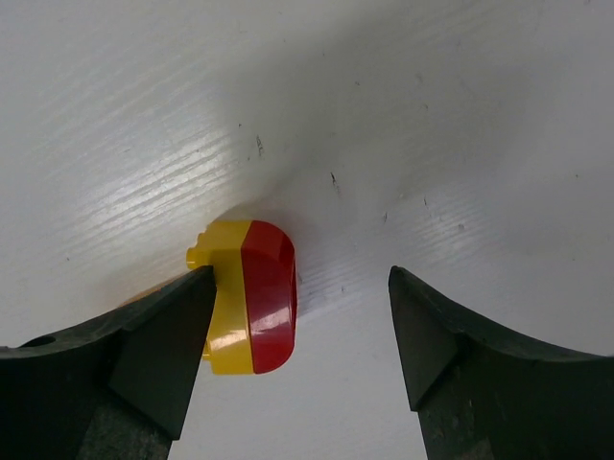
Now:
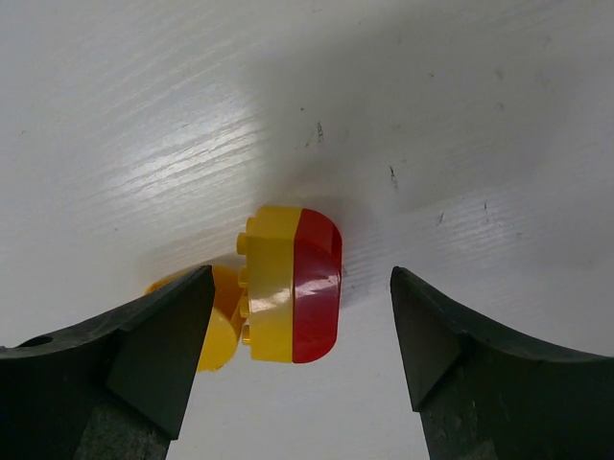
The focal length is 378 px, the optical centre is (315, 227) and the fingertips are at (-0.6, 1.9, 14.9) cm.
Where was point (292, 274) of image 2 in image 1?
[244, 284]
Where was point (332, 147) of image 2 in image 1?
[273, 159]
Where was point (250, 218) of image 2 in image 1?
[201, 234]
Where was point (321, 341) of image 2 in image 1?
[280, 349]
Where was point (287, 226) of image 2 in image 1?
[238, 238]
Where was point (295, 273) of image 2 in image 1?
[248, 283]
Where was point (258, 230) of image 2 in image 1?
[210, 244]
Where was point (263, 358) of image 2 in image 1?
[224, 372]
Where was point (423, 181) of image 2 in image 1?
[364, 184]
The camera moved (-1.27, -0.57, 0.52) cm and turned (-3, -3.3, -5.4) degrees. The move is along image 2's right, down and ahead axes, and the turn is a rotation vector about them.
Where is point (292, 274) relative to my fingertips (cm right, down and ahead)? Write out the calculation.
Match in image 1: (244, 284)
Lens distortion: small
Without the rotation = (244, 284) rotated by (3, 3.3, 5.4) degrees = (263, 258)
Disparity in x = 263 - 292 = -29 px
Pixels from centre = 263 - 315 = -52 px
Depth = (focal length × move right - pixels from centre × move ahead) / disparity = (378 × (-1.27) - (-52) × 0.52) / (-29) = (-480.06 - (-27.04)) / (-29) = -453.02 / (-29) = 15.6 cm
Right of the camera = (x - centre x) × depth / focal length = (292 - 315) × 15.6 / 378 = -0.9 cm
Down from the camera = (y - centre y) × depth / focal length = (274 - 227) × 15.6 / 378 = 1.9 cm
Offset = (right, down, depth) - fingertips = (-0.9, 1.9, 15.6) - (-0.6, 1.9, 14.9) = (-0.3, 0.0, 0.7) cm
Between the fingers? yes
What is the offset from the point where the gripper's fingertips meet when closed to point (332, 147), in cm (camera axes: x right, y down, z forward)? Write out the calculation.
Match in image 1: (273, 159)
Lens distortion: small
Without the rotation = (273, 159) rotated by (3, 3.3, 5.4) degrees = (302, 136)
Disparity in x = 302 - 332 = -30 px
Pixels from centre = 302 - 315 = -13 px
Depth = (focal length × move right - pixels from centre × move ahead) / disparity = (378 × (-1.27) - (-13) × 0.52) / (-30) = (-480.06 - (-6.76)) / (-30) = -473.3 / (-30) = 15.8 cm
Right of the camera = (x - centre x) × depth / focal length = (332 - 315) × 15.8 / 378 = 0.7 cm
Down from the camera = (y - centre y) × depth / focal length = (147 - 227) × 15.8 / 378 = -3.3 cm
Offset = (right, down, depth) - fingertips = (0.7, -3.3, 15.8) - (-0.6, 1.9, 14.9) = (1.3, -5.2, 0.9) cm
Between the fingers? no
